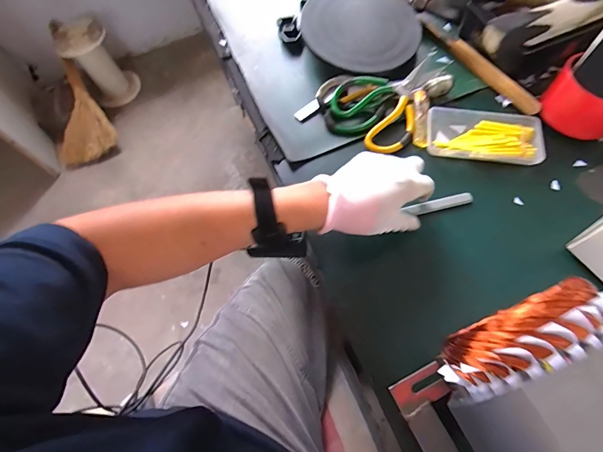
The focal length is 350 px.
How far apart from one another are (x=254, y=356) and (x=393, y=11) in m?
0.592

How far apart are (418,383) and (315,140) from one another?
1.139 ft

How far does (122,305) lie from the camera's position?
1200mm

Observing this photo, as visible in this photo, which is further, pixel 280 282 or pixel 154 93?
pixel 154 93

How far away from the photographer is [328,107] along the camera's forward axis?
530mm

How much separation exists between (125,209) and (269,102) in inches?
11.92

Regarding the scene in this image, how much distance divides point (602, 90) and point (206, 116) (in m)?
1.503

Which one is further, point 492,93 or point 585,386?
point 492,93

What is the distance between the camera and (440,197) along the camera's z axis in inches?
17.94

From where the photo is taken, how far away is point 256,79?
583 mm

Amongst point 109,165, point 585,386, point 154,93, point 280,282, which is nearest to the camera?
point 585,386

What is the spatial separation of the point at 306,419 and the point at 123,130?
1535 millimetres

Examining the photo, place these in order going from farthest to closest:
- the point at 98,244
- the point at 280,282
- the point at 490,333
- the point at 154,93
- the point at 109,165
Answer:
the point at 154,93 → the point at 109,165 → the point at 280,282 → the point at 98,244 → the point at 490,333

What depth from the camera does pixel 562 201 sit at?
44.1 centimetres

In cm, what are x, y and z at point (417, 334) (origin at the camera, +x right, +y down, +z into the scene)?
(15.9, 14.9, 46.6)

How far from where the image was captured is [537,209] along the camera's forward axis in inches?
17.36

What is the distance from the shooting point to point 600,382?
0.613ft

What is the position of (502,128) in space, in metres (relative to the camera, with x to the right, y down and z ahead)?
(0.291, -0.140, 0.485)

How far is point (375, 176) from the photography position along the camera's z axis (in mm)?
377

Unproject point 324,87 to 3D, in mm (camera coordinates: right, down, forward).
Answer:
(38, -218, 548)

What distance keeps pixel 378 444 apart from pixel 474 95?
22.54 inches

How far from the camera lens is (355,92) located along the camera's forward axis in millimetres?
538

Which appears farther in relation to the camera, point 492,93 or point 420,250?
point 492,93
